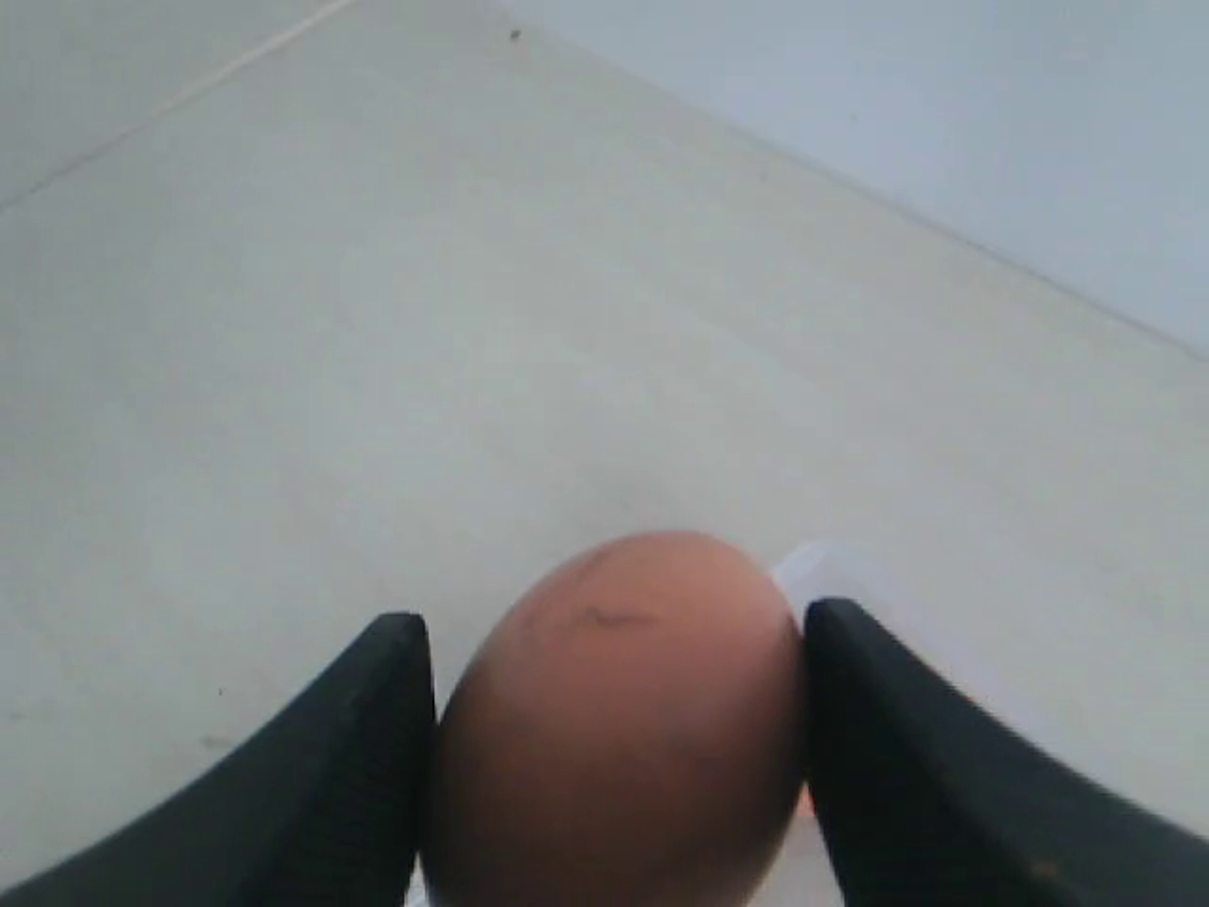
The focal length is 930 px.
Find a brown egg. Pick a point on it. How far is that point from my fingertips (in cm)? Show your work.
Where the fingertips would meet: pixel (613, 679), depth ~ 12.0 cm
Brown egg: pixel (618, 764), depth ~ 9.4 cm
Forward = object depth - fingertip depth = 9.4 - 12.0 = -2.6 cm
Right of the fingertips ~ 0.0 cm
Down from the fingertips ~ 0.1 cm
Total distance = sqrt(forward**2 + right**2 + down**2) = sqrt((-2.6)**2 + 0.0**2 + 0.1**2) = 2.6 cm
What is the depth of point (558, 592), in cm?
11.0
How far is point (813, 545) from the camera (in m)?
0.34
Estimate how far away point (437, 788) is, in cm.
10.4
